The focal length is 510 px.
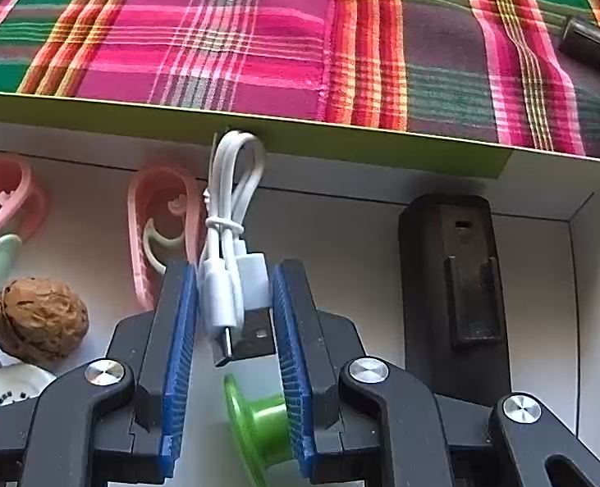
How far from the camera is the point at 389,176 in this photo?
0.147 metres

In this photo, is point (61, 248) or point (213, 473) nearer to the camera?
point (213, 473)

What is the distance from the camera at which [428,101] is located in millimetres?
183

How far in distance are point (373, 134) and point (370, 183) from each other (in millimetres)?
21

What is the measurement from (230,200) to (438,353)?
6.6 centimetres

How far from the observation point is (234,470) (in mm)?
127

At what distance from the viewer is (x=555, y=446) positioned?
2.70 inches

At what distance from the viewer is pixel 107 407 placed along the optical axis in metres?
0.076

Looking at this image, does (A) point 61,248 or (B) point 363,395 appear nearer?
(B) point 363,395

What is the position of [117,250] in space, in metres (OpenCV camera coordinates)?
(-0.057, 0.003, 0.152)

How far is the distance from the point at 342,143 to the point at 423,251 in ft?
0.122

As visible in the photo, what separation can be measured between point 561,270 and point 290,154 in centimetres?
9.7

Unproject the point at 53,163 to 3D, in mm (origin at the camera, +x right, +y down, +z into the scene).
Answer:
(-87, -27, 163)

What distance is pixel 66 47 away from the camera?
0.631 feet

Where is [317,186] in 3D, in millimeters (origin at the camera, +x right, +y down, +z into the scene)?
(5, -17, 155)

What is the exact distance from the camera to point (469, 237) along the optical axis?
5.29 inches

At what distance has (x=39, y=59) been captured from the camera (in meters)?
0.189

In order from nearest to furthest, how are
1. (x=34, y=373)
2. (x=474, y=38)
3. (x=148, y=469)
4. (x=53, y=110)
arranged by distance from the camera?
1. (x=148, y=469)
2. (x=34, y=373)
3. (x=53, y=110)
4. (x=474, y=38)

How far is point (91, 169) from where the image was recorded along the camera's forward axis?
16.3 cm

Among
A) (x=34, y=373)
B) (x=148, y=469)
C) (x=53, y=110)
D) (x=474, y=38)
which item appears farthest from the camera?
(x=474, y=38)

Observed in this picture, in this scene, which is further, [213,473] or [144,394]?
[213,473]

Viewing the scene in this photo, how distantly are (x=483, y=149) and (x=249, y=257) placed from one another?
7.0cm

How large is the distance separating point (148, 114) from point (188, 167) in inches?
0.91
